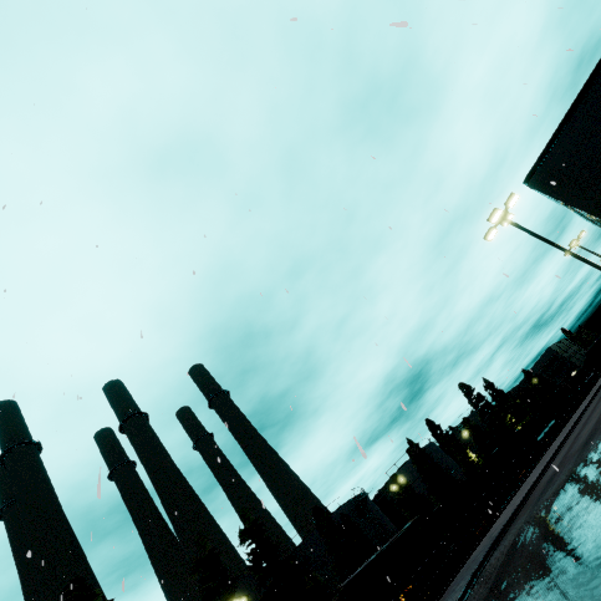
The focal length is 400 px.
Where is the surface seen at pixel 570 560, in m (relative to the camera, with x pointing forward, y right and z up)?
(10.82, 8.01, -7.71)

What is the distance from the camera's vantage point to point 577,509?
1461 centimetres

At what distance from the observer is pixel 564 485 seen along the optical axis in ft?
67.6

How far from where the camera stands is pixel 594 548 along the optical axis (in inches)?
393

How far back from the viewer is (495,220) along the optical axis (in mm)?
18906

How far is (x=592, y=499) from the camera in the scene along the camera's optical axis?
45.5 feet

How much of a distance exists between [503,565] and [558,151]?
19.0m

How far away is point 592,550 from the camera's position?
9.92 metres

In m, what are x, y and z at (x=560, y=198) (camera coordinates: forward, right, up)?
(12.98, 8.68, 3.32)

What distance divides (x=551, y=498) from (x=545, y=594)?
1303 centimetres

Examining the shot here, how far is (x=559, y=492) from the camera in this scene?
20.5 meters

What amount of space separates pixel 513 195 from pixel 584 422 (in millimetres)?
33322

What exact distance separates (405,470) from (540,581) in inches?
2248

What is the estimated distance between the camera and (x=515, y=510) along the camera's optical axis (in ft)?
92.7

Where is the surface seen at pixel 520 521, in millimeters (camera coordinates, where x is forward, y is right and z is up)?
(23734, 14146, -14214)

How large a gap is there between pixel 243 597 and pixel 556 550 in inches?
1029

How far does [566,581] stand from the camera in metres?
9.79
